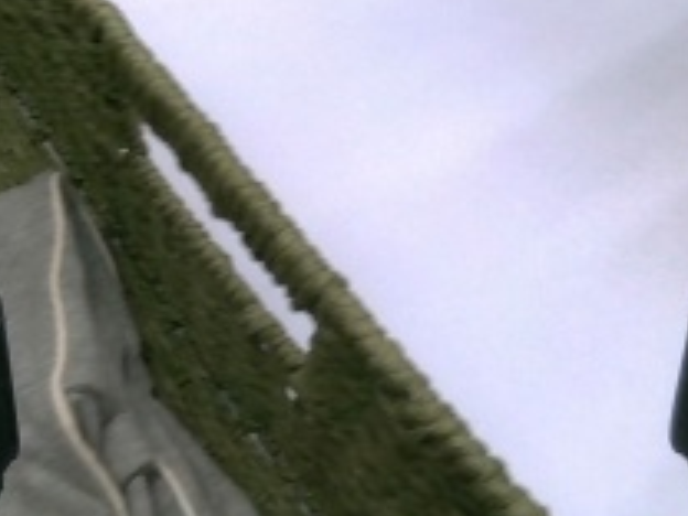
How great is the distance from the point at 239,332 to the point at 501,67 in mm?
225

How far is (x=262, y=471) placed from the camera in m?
0.197

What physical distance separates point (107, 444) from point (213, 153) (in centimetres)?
9.1

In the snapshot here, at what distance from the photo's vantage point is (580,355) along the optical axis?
0.889 feet

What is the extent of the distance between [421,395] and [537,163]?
22.0 centimetres

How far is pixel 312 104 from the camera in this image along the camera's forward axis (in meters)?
0.319

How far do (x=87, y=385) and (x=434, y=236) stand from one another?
6.11 inches

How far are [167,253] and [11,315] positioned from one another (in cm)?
4.8

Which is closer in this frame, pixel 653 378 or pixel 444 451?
pixel 444 451

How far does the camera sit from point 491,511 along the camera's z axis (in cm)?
11.4

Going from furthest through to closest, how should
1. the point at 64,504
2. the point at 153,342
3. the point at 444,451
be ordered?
the point at 153,342 > the point at 64,504 > the point at 444,451

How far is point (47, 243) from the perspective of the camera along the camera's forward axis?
200mm

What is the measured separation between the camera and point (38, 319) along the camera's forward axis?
0.191 metres

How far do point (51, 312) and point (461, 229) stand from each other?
0.166 meters

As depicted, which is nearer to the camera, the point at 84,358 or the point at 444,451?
the point at 444,451

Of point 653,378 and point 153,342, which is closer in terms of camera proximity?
point 153,342

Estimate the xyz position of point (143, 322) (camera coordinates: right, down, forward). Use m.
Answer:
(-0.067, 0.021, 0.233)

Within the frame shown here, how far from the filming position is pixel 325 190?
29.4 centimetres

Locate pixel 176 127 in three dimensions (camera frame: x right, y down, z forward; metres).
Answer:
(-0.034, -0.027, 0.145)

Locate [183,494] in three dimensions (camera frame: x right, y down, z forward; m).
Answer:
(-0.044, 0.064, 0.190)

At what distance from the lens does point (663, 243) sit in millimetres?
306

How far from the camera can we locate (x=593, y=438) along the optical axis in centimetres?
25.4

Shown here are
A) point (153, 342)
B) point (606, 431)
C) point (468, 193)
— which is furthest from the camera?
point (468, 193)
